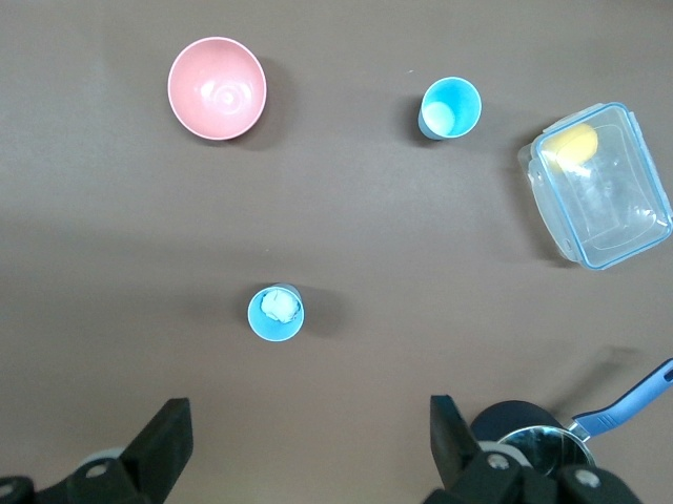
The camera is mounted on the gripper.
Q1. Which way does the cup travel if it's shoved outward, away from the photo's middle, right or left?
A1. right

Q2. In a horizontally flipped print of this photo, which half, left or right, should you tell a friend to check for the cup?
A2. left

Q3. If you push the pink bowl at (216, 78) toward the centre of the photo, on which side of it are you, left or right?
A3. left

